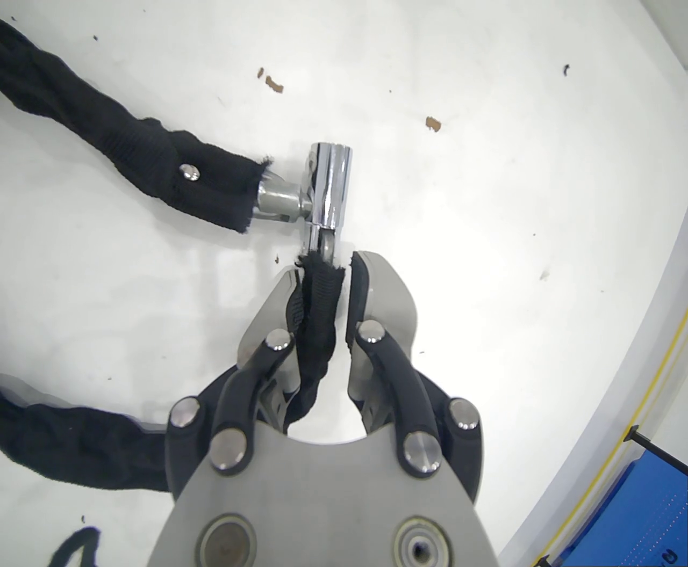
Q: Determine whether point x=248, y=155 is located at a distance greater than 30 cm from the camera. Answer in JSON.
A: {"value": false}
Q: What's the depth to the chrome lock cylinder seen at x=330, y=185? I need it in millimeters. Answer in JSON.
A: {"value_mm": 109}
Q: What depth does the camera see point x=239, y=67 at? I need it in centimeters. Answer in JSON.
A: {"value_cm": 10.3}
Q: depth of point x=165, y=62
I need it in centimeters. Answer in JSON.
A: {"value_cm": 9.6}
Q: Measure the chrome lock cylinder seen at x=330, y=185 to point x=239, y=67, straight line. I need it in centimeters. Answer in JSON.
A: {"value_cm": 6.1}
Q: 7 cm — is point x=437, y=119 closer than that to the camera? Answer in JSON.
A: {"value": false}
